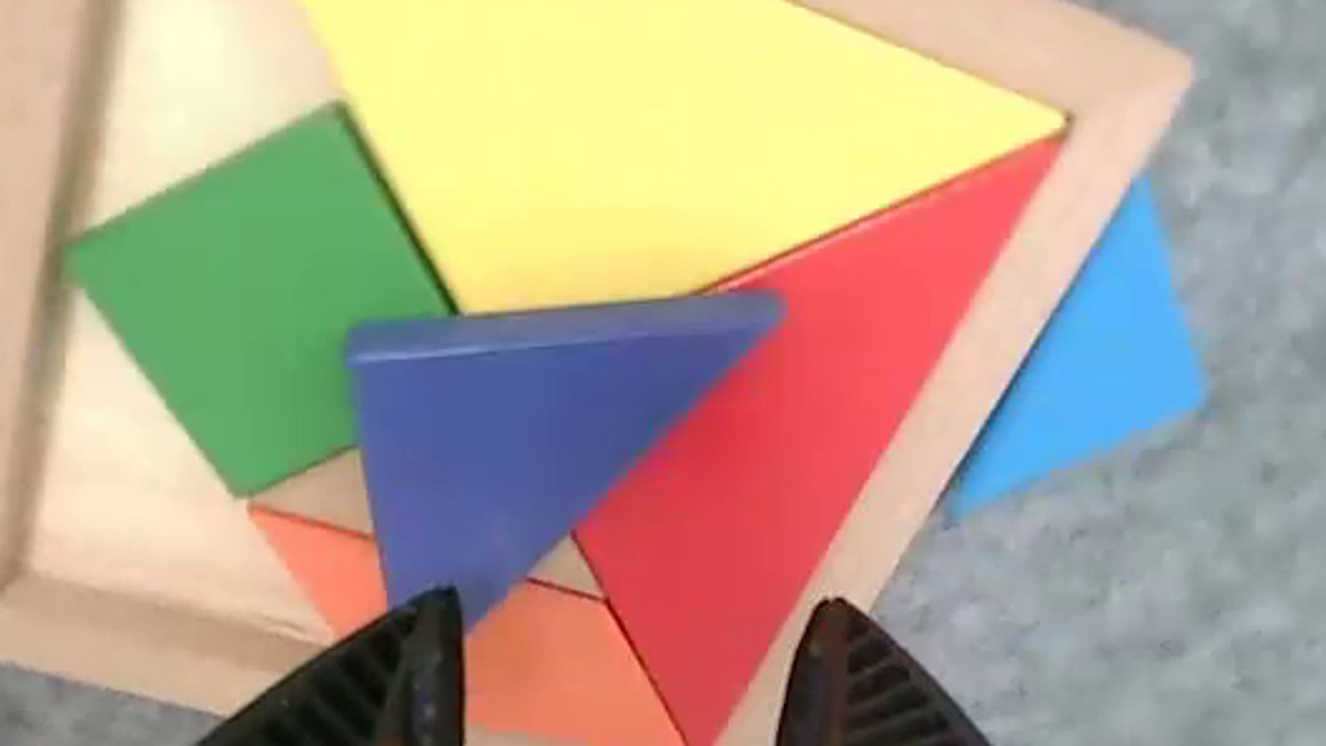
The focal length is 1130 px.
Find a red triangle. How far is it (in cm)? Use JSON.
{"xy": [804, 450], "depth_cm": 14.7}
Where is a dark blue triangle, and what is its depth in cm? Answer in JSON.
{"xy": [503, 423], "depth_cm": 13.4}
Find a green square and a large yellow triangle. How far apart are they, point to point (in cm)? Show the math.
Green square: pixel (239, 312), depth: about 13.4 cm
Large yellow triangle: pixel (603, 96), depth: about 12.4 cm
Offset in the image plane: about 4.8 cm
Depth offset = 13.4 - 12.4 = 1.0 cm
Total distance = sqrt(offset in the image plane^2 + depth offset^2) = sqrt(4.8^2 + 1.0^2) = 4.9 cm
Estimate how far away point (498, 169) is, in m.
0.13
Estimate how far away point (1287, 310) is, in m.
0.15
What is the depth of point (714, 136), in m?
0.13
